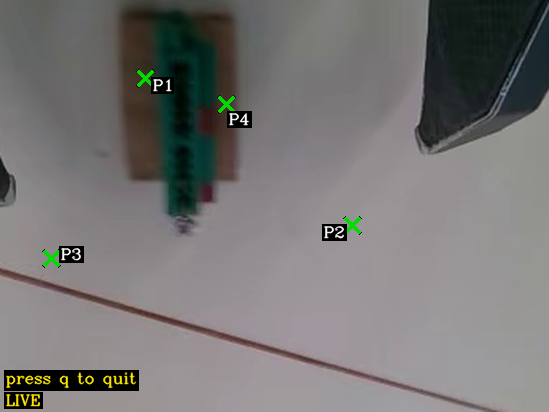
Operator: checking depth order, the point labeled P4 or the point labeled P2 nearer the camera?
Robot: The point labeled P4.
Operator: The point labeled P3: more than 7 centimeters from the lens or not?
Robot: Yes.
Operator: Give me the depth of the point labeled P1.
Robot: About 11.9 centimeters.
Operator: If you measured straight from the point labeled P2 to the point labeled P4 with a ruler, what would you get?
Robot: About 4.6 centimeters.
